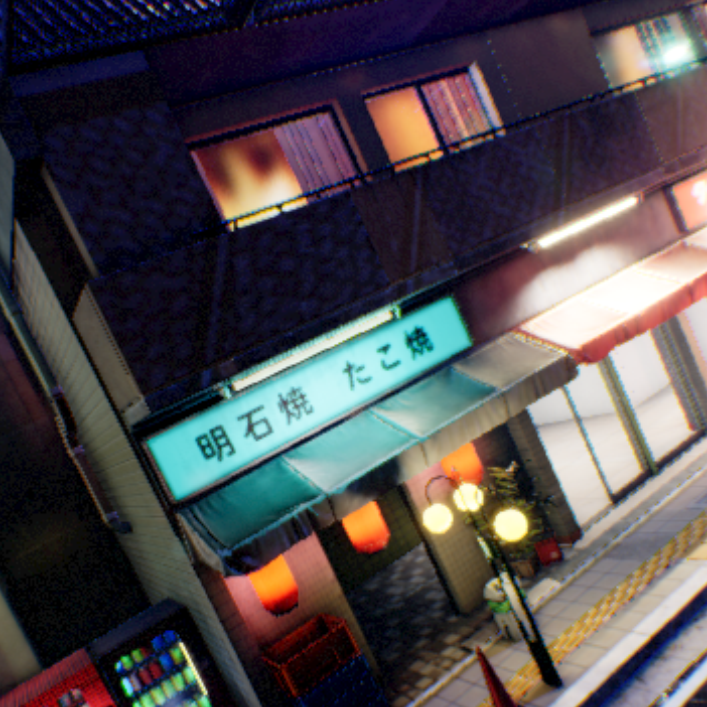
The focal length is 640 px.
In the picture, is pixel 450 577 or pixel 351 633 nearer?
pixel 351 633

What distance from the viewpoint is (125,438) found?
21.0ft

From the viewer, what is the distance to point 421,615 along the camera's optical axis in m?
9.13

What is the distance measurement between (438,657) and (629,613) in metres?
2.28

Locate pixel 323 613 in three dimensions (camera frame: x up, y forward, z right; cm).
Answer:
(-315, 741, -38)

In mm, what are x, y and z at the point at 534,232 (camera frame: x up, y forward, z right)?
(1354, 8158, 2091)

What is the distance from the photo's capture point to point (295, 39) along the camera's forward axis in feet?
25.2

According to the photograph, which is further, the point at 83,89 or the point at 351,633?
the point at 351,633

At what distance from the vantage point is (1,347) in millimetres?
9786

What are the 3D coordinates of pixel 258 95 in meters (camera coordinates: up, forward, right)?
(3.05, 8.23, -1.20)

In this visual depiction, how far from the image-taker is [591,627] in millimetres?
7121

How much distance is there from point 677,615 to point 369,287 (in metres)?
4.73

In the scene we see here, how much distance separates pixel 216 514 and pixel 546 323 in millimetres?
5359

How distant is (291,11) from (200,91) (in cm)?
137

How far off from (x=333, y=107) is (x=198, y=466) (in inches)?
201

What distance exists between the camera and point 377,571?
1159 cm

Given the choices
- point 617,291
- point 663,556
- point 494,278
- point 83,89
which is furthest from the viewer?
point 617,291

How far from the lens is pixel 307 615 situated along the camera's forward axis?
7479 millimetres

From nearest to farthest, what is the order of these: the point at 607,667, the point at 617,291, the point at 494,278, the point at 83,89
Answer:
the point at 83,89
the point at 607,667
the point at 494,278
the point at 617,291

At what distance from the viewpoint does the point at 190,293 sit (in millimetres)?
5805

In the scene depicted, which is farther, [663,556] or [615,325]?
[615,325]

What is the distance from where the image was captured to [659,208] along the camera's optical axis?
11236 millimetres

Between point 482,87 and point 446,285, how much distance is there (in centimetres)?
343
